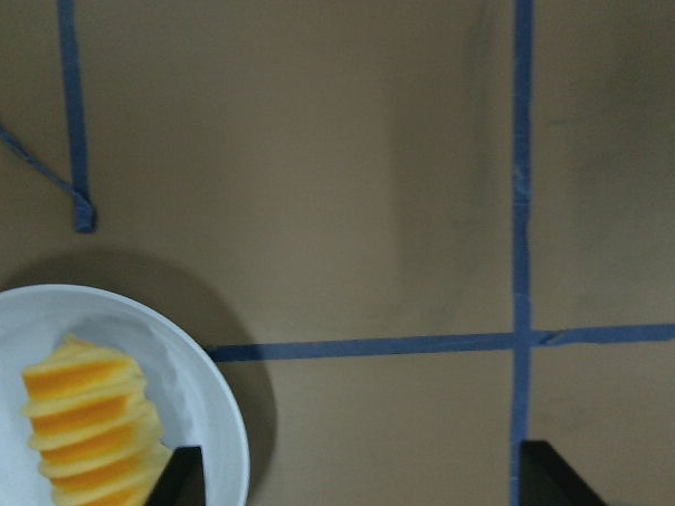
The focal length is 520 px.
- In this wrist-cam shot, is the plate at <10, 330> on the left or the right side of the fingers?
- left
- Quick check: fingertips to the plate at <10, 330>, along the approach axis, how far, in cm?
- 13.6 cm forward.
